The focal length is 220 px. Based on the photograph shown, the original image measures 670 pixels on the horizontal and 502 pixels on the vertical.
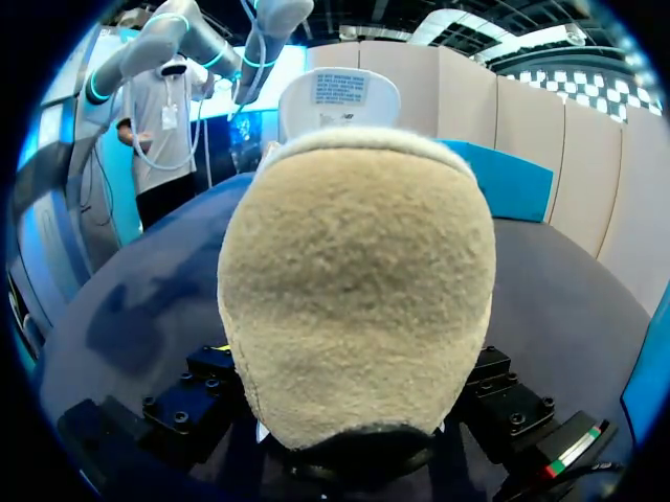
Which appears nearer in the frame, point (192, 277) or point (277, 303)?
point (277, 303)

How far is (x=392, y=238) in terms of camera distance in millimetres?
43

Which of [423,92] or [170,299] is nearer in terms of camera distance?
[170,299]

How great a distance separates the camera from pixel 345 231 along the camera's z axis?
0.043 m

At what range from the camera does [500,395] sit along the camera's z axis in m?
0.050

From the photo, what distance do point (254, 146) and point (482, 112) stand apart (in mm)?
2229

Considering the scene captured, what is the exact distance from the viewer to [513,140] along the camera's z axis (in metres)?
1.504

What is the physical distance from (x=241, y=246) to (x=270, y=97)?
1970 millimetres

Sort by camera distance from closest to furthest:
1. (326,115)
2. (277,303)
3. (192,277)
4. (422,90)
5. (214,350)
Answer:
(277,303) < (214,350) < (326,115) < (192,277) < (422,90)

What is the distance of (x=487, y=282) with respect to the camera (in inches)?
1.93

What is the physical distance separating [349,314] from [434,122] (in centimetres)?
194.5

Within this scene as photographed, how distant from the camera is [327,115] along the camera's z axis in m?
0.120

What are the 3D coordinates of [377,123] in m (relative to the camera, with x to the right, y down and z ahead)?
(0.018, -0.086, 0.122)

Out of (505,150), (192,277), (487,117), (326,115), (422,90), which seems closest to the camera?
(326,115)

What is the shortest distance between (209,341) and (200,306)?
4.5 cm

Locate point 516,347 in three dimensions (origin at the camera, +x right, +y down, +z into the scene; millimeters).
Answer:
(128, 69, 123)

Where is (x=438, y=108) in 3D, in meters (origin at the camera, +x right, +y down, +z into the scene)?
(0.727, -1.228, 1.401)

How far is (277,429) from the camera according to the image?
0.050 meters

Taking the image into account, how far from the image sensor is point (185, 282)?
0.603 ft

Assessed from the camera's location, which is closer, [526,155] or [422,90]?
[422,90]

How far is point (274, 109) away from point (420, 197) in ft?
6.455

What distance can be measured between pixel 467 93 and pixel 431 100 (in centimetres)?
40.2

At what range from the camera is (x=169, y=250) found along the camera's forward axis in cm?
24.3
